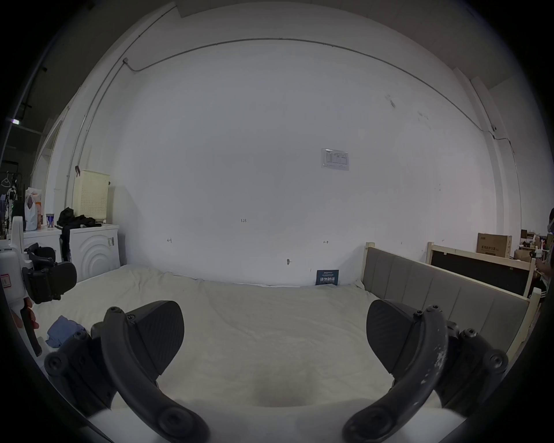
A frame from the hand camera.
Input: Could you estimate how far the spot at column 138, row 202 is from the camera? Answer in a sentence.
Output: I'd say 117.0 cm.
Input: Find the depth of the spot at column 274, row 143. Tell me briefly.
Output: About 116.7 cm from the camera.
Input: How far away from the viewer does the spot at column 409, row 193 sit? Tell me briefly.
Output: Roughly 117.9 cm.
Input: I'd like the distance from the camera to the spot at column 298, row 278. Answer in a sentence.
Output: The spot at column 298, row 278 sits about 118.6 cm away.
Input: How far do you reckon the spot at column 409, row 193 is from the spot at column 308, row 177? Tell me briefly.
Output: About 100.3 cm apart.
